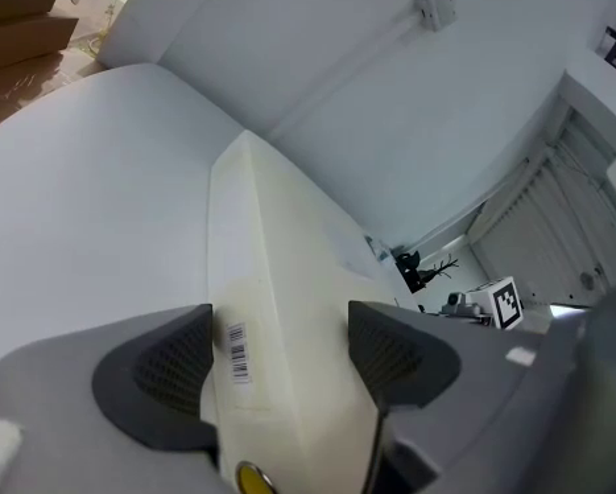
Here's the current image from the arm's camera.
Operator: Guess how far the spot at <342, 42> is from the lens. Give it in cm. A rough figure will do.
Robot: 25
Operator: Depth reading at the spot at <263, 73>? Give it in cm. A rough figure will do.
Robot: 27
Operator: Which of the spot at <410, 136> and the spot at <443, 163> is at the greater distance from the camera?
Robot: spot at <443, 163>
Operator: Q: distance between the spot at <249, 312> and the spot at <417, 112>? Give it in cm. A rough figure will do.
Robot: 66
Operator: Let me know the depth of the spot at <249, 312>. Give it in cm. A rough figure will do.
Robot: 8
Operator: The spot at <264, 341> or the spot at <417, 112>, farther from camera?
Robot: spot at <417, 112>
